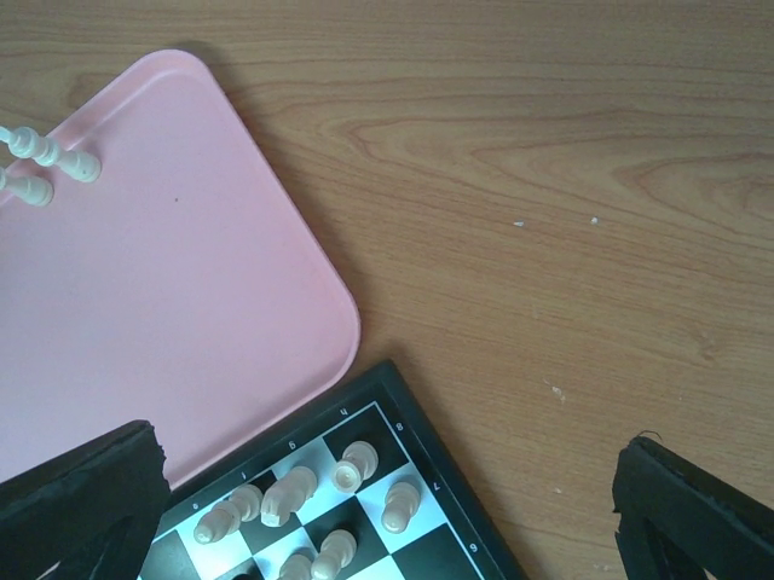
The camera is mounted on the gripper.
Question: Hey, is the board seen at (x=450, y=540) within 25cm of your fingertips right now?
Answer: yes

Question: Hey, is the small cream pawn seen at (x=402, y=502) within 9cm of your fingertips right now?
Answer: no

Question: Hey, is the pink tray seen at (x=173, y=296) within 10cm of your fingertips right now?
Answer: no

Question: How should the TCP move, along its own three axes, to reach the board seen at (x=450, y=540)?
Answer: 2.7cm right, 12.7cm down and 7.4cm forward

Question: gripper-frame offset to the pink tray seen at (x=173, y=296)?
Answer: 12.7cm left, 4.9cm down and 16.9cm forward

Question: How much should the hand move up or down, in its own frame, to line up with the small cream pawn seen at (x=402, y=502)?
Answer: 10.3cm down

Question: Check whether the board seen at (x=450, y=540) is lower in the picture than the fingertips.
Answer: yes

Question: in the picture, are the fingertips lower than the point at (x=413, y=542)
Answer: no

